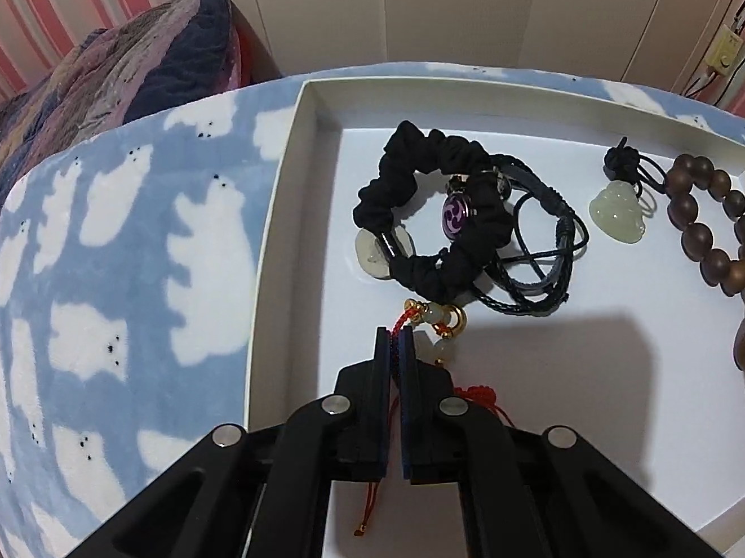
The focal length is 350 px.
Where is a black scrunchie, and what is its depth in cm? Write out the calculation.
Location: (410, 151)
Edges: (396, 280), (477, 142)
Span in the image = √((477 - 396)² + (280 - 142)²) = 160 px
Physical span ≈ 6.0 cm
Distance from the camera = focal length × physical span / span in the image = 350 × 6.0 / 160 = 13.1 cm
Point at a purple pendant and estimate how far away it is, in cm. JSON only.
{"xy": [454, 217], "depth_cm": 13.2}
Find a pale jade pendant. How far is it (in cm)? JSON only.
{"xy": [617, 212], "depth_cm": 14.4}
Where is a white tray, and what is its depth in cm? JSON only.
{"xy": [633, 365], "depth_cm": 12.5}
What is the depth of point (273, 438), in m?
0.069
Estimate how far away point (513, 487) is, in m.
0.051
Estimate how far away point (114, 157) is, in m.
0.170
